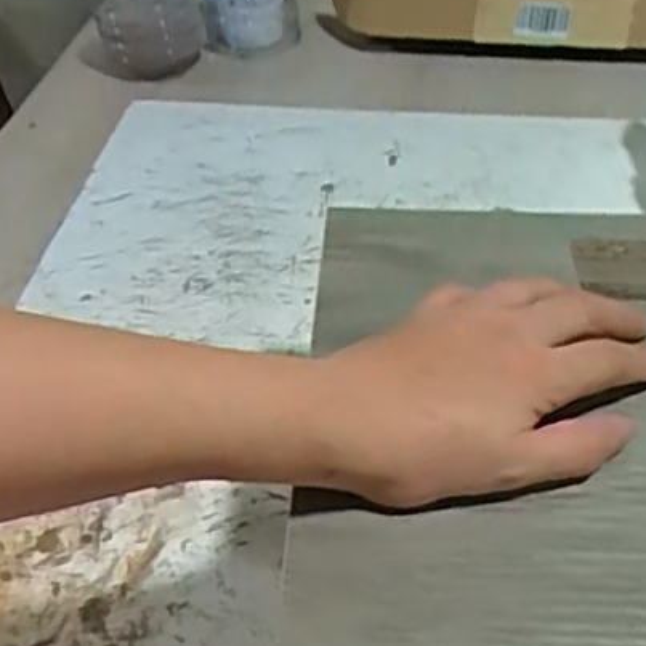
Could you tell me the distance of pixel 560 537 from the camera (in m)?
0.32

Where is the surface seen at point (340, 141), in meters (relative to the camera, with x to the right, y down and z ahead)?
(0.014, -0.150, 0.777)

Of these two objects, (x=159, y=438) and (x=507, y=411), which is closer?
(x=159, y=438)

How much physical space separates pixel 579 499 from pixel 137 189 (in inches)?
19.65

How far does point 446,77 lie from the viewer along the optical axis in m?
0.87

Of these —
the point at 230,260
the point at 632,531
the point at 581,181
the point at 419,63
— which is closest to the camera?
the point at 632,531

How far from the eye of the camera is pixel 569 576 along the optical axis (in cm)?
30.9

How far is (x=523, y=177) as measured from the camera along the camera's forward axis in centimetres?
76.1

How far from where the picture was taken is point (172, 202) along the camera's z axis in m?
0.73

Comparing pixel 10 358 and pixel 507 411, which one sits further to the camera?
pixel 507 411

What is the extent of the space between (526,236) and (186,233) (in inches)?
11.97

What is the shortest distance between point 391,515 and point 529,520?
0.156ft

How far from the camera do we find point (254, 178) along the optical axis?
75.2cm

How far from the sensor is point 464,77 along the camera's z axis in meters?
0.87

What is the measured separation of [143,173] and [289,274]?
0.18 metres

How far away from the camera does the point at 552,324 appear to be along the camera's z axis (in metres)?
0.36

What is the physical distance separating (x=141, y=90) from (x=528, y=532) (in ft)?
2.35

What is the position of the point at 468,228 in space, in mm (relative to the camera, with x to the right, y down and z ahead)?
(72, -47, 470)

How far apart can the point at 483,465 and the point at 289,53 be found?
0.66 m

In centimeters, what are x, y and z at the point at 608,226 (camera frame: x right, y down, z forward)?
(14.1, -4.7, 47.3)

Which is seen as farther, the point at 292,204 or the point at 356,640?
the point at 292,204

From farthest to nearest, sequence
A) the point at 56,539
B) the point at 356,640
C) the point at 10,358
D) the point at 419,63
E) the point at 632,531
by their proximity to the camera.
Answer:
the point at 419,63 → the point at 56,539 → the point at 632,531 → the point at 356,640 → the point at 10,358

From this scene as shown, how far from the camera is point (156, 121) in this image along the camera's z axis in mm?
806
